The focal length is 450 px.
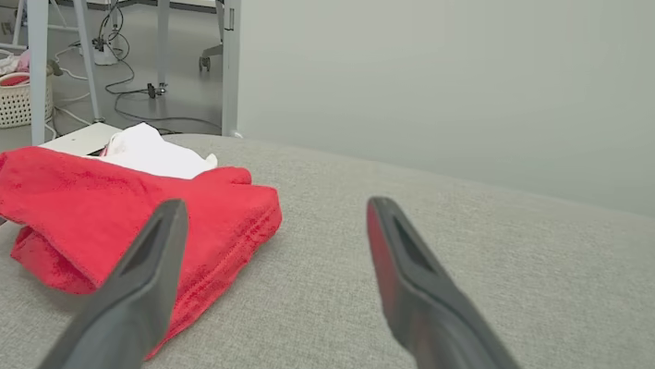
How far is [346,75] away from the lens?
705 mm

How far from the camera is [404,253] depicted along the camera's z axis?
0.296 feet

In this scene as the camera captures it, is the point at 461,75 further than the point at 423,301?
Yes

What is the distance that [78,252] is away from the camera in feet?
0.783

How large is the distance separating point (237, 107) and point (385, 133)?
0.259m

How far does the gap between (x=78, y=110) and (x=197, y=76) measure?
0.573 meters

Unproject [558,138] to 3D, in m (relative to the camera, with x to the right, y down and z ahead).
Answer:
(0.317, -0.065, 0.675)

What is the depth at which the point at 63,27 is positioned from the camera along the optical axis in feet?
7.404

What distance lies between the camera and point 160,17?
1.479 metres

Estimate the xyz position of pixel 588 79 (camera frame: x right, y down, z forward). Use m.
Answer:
(0.334, -0.137, 0.630)

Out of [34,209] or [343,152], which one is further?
[343,152]

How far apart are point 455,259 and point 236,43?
20.82 inches

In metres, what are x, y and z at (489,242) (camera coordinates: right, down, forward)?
(0.126, 0.046, 0.377)

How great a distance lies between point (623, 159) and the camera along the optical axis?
66.8cm

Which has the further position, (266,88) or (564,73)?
(266,88)

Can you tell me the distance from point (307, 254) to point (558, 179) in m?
0.508

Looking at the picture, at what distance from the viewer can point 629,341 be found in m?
0.303

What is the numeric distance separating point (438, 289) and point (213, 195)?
0.242 metres

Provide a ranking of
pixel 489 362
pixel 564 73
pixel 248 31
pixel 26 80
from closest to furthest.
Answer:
pixel 489 362
pixel 564 73
pixel 248 31
pixel 26 80

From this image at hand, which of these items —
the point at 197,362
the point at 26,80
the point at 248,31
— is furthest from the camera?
the point at 26,80

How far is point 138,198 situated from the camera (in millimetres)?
279

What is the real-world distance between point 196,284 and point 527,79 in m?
0.554

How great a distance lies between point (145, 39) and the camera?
88.00 inches
